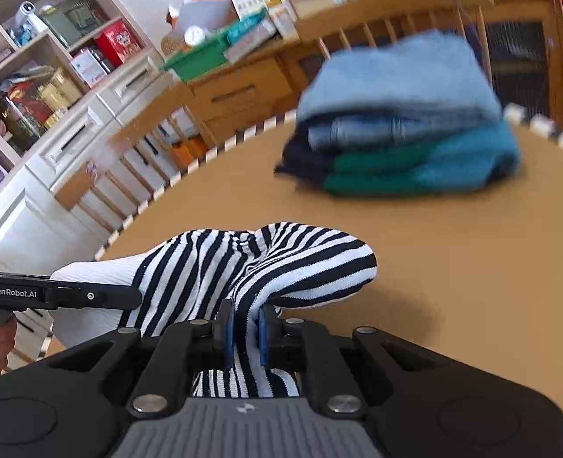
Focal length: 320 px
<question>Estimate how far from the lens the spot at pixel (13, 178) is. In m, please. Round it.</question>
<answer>0.85</answer>
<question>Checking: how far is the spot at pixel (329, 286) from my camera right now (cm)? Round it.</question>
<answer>16</answer>
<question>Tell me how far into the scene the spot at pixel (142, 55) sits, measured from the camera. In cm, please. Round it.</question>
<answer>128</answer>
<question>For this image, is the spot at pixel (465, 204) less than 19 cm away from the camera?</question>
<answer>no</answer>
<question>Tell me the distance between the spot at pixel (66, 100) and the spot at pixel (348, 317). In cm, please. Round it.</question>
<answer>137</answer>
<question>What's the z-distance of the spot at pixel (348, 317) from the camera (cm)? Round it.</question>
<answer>27</answer>
